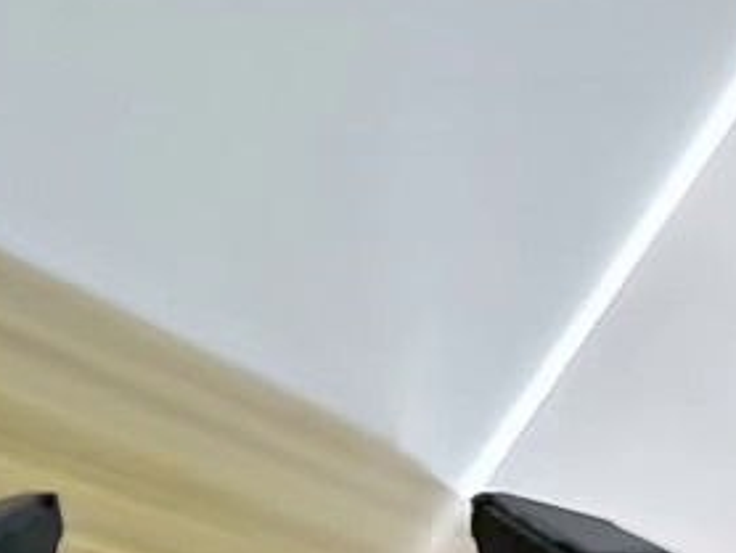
Checking: how far is the point at (689, 371) from my camera right now (cm)? 70.1 centimetres
Is the separation between the point at (639, 268) and the camera under 100 centimetres? (Y/N) Y
What's the range from the camera to the point at (422, 38) (cm)? 64.2 centimetres
Depth to the point at (525, 141), please. (in cm) 73.6 centimetres
